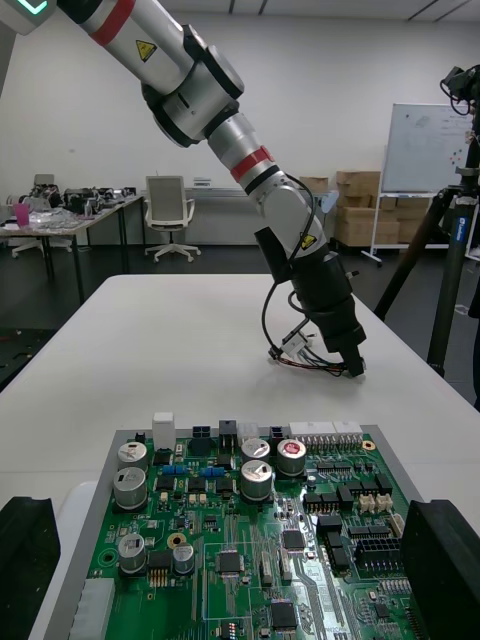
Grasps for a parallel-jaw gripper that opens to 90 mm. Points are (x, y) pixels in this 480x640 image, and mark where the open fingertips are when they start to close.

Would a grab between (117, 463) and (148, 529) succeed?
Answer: No

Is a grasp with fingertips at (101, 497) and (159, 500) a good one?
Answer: Yes

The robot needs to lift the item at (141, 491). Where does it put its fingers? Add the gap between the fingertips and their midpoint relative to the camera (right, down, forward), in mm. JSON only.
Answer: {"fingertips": [[94, 503], [166, 486]], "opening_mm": 40, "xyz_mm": [-59, 99, 222]}

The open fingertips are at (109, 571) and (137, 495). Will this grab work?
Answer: No

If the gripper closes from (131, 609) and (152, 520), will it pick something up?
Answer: Yes

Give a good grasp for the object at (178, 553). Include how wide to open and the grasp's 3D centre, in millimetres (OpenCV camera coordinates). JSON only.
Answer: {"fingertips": [[71, 564], [240, 556]], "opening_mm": 80, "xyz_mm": [-37, 115, 187]}

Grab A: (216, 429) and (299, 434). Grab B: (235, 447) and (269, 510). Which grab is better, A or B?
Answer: B

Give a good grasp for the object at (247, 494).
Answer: [[238, 445], [279, 508]]

